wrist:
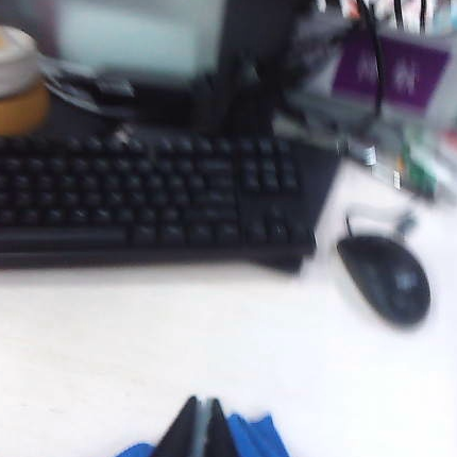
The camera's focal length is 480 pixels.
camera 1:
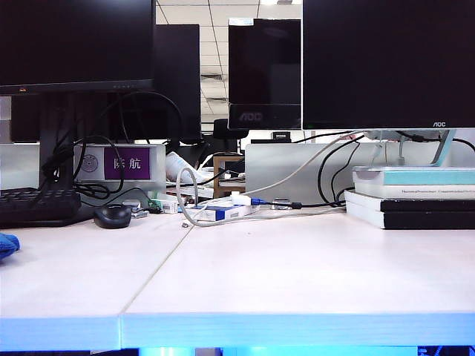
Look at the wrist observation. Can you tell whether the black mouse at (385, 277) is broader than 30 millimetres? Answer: Yes.
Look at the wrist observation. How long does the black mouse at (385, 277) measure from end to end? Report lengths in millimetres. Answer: Approximately 91 millimetres.
